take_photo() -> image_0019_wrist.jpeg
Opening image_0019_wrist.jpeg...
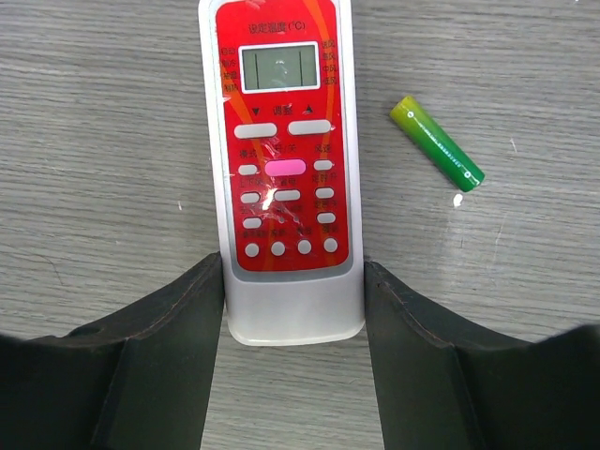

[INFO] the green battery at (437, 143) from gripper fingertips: 7.3 cm.
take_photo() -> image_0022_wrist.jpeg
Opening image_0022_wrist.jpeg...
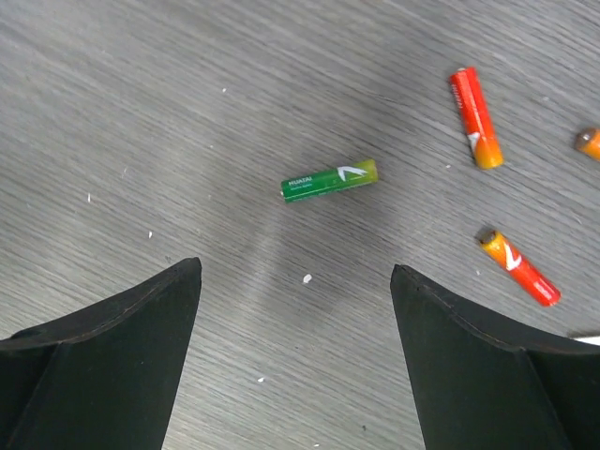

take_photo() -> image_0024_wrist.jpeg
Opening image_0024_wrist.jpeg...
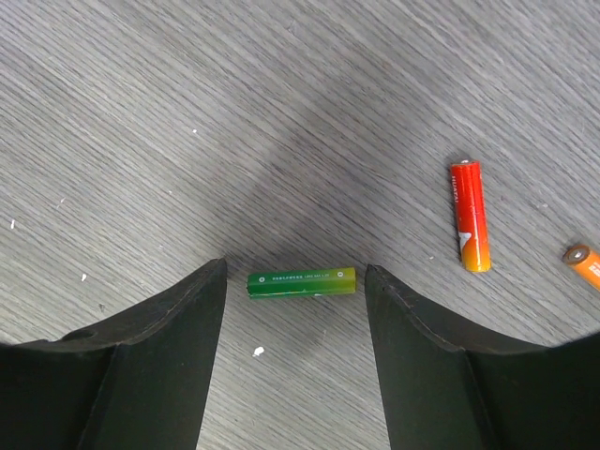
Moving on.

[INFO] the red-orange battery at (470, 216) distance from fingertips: 7.1 cm.
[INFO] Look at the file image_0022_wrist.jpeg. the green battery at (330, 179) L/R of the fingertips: Right.
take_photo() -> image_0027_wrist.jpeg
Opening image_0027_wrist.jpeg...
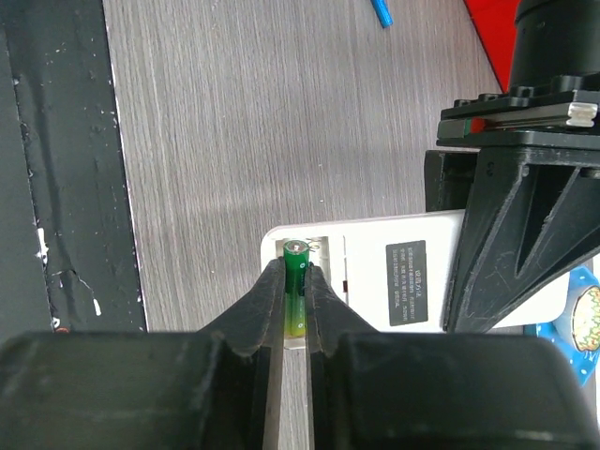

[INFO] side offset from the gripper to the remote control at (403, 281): Right by 4.5 cm.
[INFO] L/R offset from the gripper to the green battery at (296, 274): Right by 0.1 cm.
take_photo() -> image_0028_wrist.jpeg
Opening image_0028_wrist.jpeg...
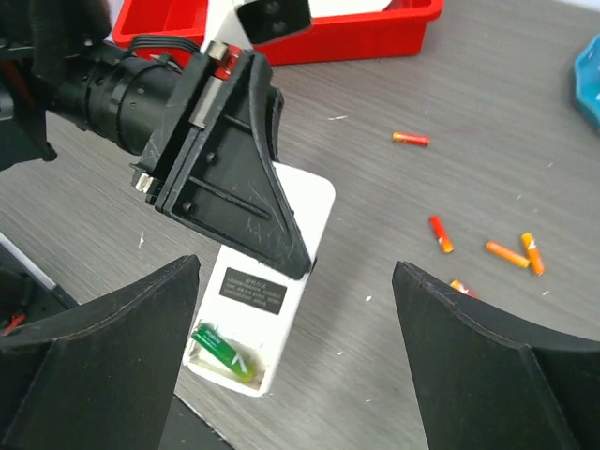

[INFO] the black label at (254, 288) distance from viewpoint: 20.8 cm.
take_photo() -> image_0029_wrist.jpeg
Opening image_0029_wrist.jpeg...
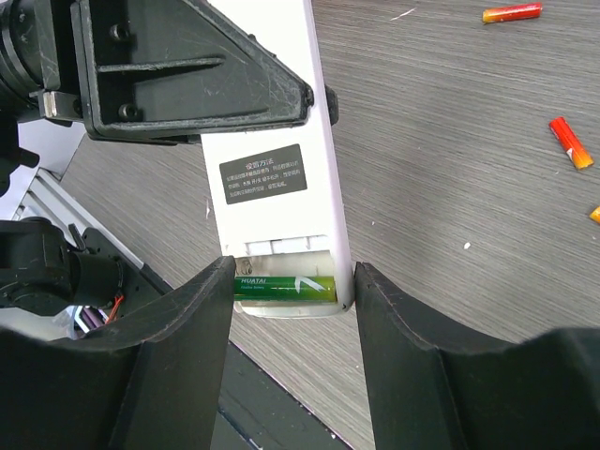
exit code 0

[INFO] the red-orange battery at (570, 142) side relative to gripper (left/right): Right.
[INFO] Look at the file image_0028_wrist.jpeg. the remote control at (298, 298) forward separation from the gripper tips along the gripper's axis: 1.9 cm.
